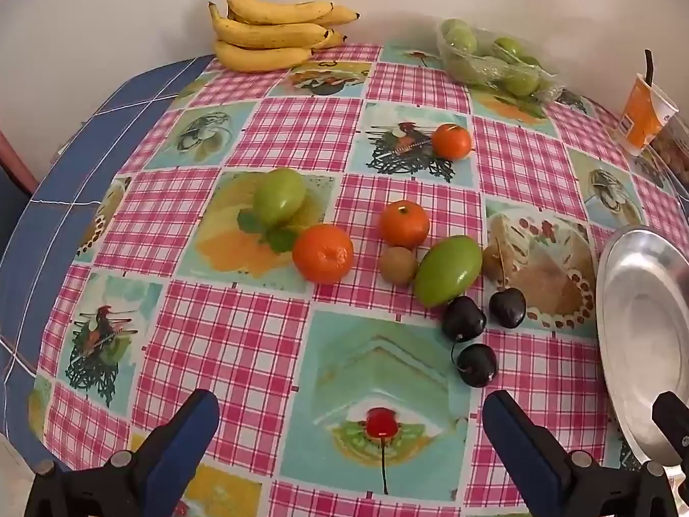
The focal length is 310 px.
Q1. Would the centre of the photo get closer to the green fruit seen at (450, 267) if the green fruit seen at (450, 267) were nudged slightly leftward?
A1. Yes.

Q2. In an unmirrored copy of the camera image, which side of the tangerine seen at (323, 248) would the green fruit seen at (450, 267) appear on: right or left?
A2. Right.

